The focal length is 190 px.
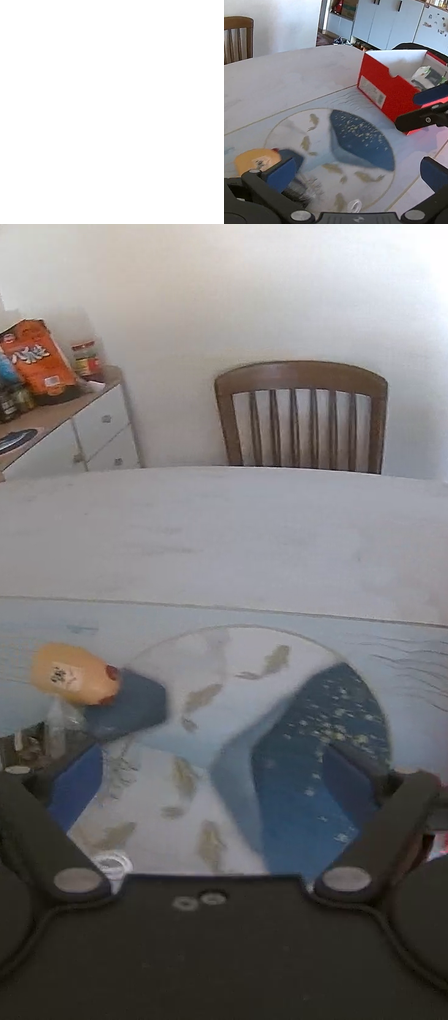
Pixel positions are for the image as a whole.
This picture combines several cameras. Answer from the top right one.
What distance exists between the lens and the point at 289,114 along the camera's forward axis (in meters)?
0.412

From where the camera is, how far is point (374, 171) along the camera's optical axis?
32.8 centimetres

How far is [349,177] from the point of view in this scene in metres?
0.313

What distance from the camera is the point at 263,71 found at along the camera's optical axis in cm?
53.6

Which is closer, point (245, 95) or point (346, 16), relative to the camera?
point (245, 95)

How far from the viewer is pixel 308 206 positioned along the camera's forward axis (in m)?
0.262

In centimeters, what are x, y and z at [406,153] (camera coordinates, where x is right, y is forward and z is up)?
(14.1, 36.7, -8.5)

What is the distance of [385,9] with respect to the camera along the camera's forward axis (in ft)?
7.010

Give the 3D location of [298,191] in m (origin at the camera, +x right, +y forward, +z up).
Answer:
(-0.052, 0.241, -0.106)

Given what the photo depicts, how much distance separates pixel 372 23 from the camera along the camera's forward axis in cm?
237.9

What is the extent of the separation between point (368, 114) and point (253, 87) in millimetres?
300

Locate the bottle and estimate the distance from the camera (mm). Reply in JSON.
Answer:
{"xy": [256, 162], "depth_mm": 256}

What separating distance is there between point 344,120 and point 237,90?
0.934ft

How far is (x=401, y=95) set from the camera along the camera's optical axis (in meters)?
0.395

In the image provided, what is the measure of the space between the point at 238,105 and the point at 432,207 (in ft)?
1.452

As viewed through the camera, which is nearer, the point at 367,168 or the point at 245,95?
the point at 367,168

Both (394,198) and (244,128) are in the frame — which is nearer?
(394,198)

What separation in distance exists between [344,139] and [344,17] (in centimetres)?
278.3
